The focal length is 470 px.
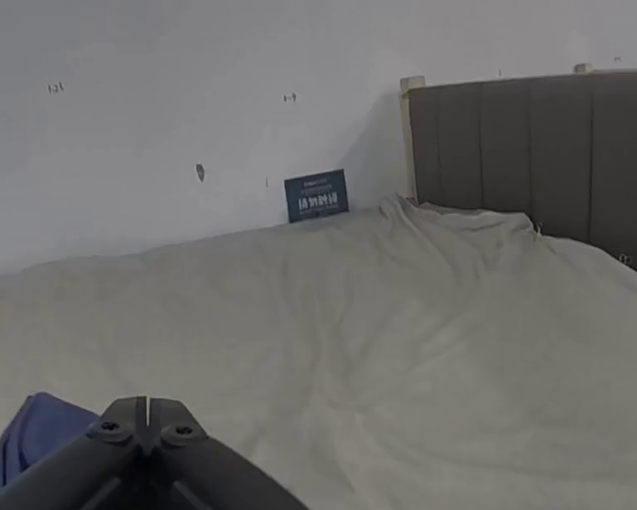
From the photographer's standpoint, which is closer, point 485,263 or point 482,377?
point 482,377

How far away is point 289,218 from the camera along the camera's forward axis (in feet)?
4.297

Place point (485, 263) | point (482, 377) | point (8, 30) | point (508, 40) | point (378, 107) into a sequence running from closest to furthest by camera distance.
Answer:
point (482, 377)
point (485, 263)
point (8, 30)
point (378, 107)
point (508, 40)

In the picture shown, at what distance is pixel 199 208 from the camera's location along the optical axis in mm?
1218

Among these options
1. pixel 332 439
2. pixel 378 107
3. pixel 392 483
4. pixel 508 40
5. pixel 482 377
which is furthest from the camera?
pixel 508 40

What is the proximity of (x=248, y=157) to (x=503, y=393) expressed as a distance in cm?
92.7

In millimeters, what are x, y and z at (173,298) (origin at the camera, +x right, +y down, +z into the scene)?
(-253, 81, 810)

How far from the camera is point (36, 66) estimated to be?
3.187ft

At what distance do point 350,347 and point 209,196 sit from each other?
740 millimetres

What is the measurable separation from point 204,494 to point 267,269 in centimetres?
84.9

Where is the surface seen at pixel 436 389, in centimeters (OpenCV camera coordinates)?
(13.7, 14.7, 51.8)

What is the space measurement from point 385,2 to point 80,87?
0.901 metres

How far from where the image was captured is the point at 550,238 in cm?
79.3

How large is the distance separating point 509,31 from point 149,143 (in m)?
1.236

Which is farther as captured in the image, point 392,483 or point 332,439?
point 332,439

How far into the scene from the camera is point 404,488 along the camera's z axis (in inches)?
15.47

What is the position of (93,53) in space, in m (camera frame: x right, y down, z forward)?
(-0.548, -0.514, 1.017)

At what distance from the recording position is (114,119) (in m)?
1.081

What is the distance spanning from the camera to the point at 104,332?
0.689 metres

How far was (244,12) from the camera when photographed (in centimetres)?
112.9

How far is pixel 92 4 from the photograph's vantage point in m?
0.982

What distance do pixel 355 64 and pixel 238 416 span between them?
1.066 m
